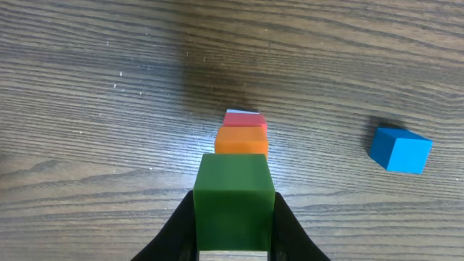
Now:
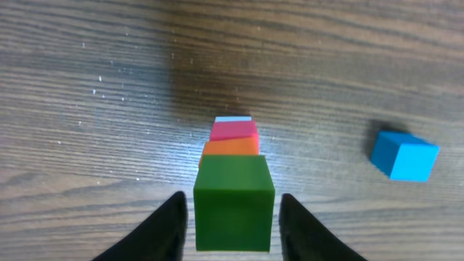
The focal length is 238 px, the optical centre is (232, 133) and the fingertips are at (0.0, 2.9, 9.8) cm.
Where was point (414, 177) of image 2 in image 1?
[409, 170]
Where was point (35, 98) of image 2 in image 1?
[62, 91]
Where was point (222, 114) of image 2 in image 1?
[232, 108]
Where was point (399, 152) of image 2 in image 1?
[395, 146]
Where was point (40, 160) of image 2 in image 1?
[63, 149]
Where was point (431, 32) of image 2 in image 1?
[425, 35]
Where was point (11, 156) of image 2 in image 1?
[37, 144]
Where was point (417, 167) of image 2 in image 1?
[412, 160]
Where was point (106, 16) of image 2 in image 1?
[129, 17]
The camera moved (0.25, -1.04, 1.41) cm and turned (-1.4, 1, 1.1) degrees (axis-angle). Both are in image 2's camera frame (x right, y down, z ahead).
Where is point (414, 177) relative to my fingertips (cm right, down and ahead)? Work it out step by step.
In image 1: (409, 170)
Lens distortion: small
Corrected for the turn = (409, 170) rotated by (1.4, -1, -1.1) degrees = (403, 160)
Shift in y = 160 - 177 = -17 px
Pixels from centre = 160 - 133 = 27 px
Depth = (focal length * move down - pixels from centre * move ahead) / shift = (238 * (-1.04) - 27 * 1.41) / (-17) = (-247.52 - 38.07) / (-17) = -285.59 / (-17) = 16.8 cm
Right of the camera: about 13.0 cm
Down from the camera: about 3.2 cm
From the fingertips = (right, down, depth) - fingertips = (13.0, 3.2, 16.8) - (0.0, 2.9, 9.8) = (13.0, 0.3, 7.0) cm
Would the fingertips close on that exact spot? no
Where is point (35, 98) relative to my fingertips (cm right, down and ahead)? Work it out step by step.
In image 1: (62, 91)
Lens distortion: small
Corrected for the turn = (62, 91) rotated by (1.4, -1, -1.1) degrees = (54, 88)
Shift in x = 54 - 35 = 19 px
Pixels from centre = 54 - 232 = -178 px
Depth = (focal length * move right - pixels from centre * move ahead) / shift = (238 * 0.25 - (-178) * 1.41) / 19 = (59.5 - (-250.98)) / 19 = 310.48 / 19 = 16.3 cm
Right of the camera: about -13.7 cm
Down from the camera: about -2.4 cm
From the fingertips = (right, down, depth) - fingertips = (-13.7, -2.4, 16.3) - (0.0, 2.9, 9.8) = (-13.7, -5.3, 6.5) cm
Would the fingertips close on that exact spot? no
